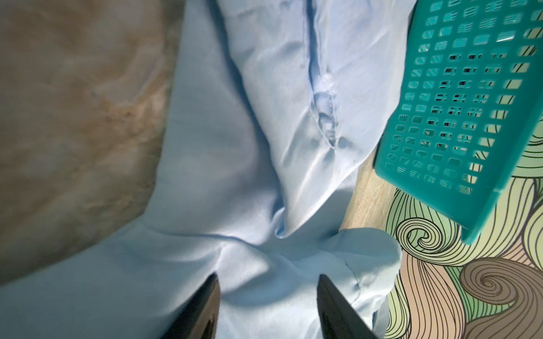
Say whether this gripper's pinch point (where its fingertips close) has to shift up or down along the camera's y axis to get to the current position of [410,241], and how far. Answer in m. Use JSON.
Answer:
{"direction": "down", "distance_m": 0.131}

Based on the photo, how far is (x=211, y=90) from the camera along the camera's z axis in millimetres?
68

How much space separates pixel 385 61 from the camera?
108 mm

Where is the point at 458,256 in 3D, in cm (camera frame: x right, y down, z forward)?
(48.5, 19.5, 48.1)

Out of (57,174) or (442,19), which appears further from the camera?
(442,19)

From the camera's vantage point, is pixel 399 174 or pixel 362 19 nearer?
pixel 362 19

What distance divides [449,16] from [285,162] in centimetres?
21.6

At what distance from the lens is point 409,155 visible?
20.8cm

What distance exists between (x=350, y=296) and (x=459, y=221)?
0.13 meters

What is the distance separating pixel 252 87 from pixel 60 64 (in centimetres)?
5.0

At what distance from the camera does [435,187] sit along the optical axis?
19.2 cm

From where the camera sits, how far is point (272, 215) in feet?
0.36

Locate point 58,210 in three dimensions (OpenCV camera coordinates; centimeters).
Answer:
(-5.5, 0.9, 5.0)

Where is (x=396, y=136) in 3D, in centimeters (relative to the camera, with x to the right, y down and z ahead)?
(14.9, -4.1, 22.0)

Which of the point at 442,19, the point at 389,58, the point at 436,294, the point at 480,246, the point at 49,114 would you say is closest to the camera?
the point at 49,114

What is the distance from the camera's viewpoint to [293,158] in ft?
0.29

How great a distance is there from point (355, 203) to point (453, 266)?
19.06 inches

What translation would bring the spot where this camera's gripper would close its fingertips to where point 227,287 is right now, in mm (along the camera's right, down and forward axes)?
(-20, 5, 6)

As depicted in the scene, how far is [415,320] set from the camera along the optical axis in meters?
0.58

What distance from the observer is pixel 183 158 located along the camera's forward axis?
2.67 inches

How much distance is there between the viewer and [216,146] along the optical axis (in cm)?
7.5

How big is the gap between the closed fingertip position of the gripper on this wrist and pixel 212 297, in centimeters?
2.6

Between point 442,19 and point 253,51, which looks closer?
point 253,51

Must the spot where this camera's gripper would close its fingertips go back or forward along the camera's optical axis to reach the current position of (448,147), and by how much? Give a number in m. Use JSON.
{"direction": "forward", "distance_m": 0.084}

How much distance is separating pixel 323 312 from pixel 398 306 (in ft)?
2.42

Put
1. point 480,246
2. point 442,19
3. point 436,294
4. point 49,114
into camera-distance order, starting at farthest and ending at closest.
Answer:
point 436,294 > point 480,246 > point 442,19 > point 49,114

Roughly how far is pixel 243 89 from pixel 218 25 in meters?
0.02
